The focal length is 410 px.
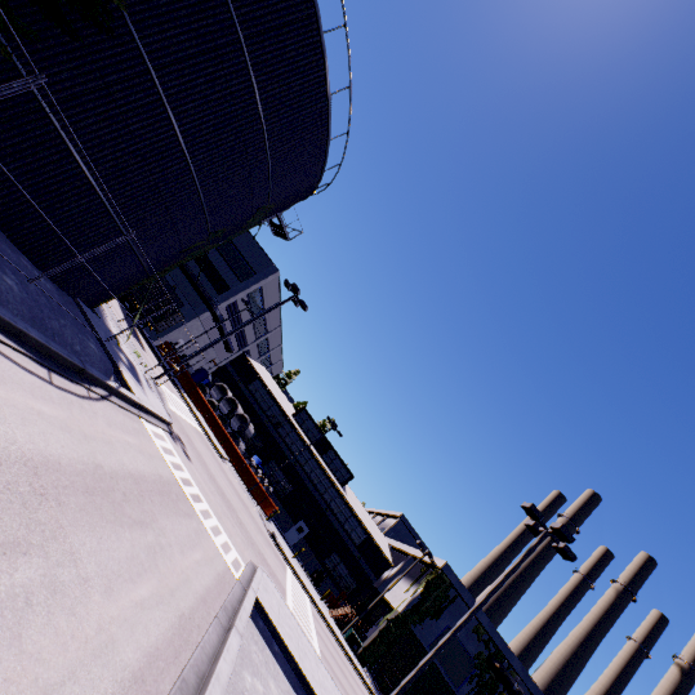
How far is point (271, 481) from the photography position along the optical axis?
156 ft

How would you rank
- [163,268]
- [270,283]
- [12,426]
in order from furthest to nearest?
[270,283] > [163,268] > [12,426]

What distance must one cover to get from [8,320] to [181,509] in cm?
734

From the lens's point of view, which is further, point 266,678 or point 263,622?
point 263,622

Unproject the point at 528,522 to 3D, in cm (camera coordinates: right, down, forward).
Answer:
(741, 720, 1740)

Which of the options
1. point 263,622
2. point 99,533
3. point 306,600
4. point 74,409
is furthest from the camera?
point 306,600

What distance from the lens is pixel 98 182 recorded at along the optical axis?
42.3ft

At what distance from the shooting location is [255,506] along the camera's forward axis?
3687 cm

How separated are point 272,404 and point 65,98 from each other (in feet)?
137

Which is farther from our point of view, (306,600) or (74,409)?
(306,600)

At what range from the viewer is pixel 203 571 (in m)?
10.9

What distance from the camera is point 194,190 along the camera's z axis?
600 inches

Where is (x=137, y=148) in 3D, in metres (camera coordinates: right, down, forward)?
(-6.77, -6.39, 12.93)

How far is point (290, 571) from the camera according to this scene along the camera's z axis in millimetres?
31529

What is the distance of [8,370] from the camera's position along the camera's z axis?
7294 mm

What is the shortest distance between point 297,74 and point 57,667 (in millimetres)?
16722

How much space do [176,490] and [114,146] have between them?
11.0 metres

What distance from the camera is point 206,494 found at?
60.2 feet

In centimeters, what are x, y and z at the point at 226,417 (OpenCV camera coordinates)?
(-1239, 700, 4217)

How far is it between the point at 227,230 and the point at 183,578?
579 inches

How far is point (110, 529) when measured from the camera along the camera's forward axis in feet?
24.0

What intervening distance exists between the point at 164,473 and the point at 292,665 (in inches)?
283
